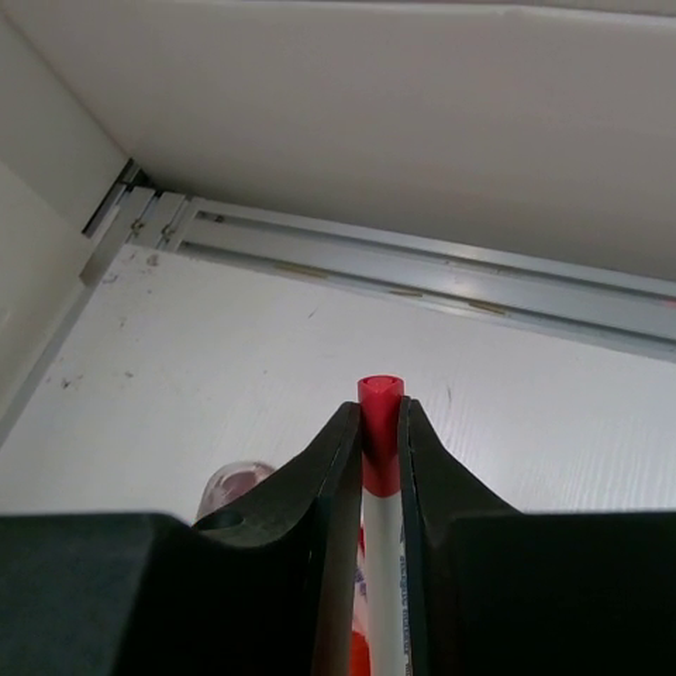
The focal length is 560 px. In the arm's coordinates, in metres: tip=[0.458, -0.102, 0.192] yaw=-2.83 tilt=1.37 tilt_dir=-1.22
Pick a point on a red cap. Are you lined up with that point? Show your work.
Red cap: pixel (379, 390)
Where the gripper would land if lowered straight down: (383, 414)
Offset right in the picture ≈ 0.003 m
Offset up in the picture ≈ -0.001 m
Picture right, in the arm's axes = (cos(yaw), sin(yaw)) = (cos(-2.83), sin(-2.83)) = (-0.952, -0.307)
Picture up, in the arm's axes = (-sin(yaw), cos(yaw)) = (0.307, -0.952)
Move = offset right × picture right + offset up × picture up = 0.003 × (-0.952, -0.307) + (-0.001) × (0.307, -0.952) = (-0.003, 0.000) m
New position = tip + move = (0.458, -0.102) + (-0.003, 0.000) = (0.455, -0.102) m
Distance to move = √((-0.003)² + 0.000²) = 0.003 m
Lined up (within 0.02 m)? 0.003 < 0.02, so yes
